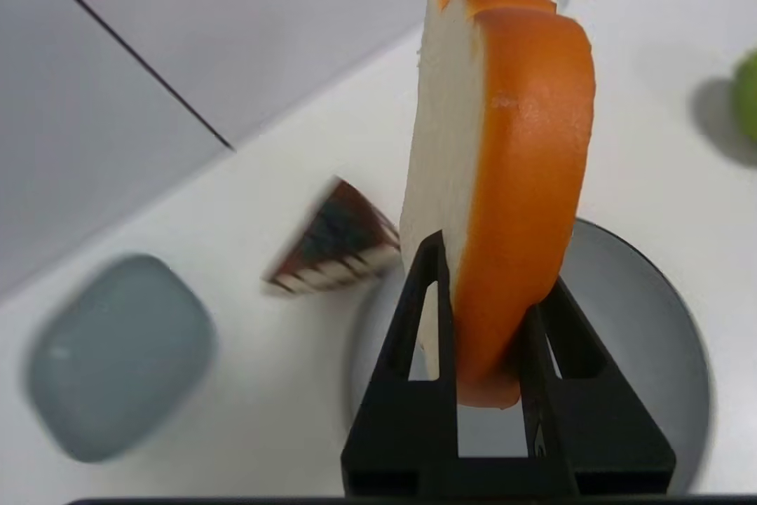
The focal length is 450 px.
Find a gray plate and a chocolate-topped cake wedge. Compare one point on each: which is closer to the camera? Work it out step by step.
Gray plate: at (641, 337), depth: about 28.6 cm
Chocolate-topped cake wedge: at (333, 241), depth: about 31.7 cm
Comparison: 28.6 < 31.7
Answer: gray plate
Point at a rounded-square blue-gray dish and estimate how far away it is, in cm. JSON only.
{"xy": [119, 355], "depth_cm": 35.6}
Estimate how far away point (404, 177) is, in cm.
37.7
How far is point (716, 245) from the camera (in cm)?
30.8
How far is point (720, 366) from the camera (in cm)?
28.3
